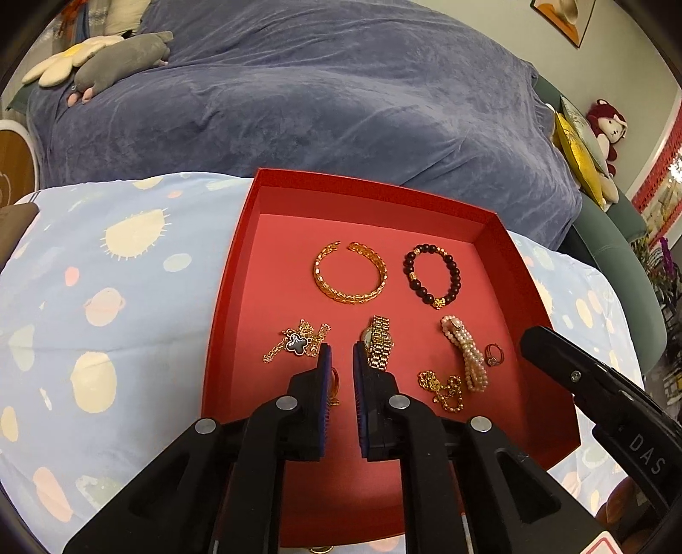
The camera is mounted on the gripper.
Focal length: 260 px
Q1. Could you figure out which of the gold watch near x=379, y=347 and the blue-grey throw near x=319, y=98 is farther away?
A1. blue-grey throw

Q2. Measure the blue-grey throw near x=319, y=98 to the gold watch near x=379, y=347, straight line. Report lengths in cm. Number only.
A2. 62.6

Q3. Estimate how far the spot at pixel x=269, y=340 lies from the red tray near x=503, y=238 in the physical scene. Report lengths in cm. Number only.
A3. 23.3

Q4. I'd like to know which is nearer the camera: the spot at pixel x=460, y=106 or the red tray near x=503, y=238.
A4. red tray near x=503, y=238

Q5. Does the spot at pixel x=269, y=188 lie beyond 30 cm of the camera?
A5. No.

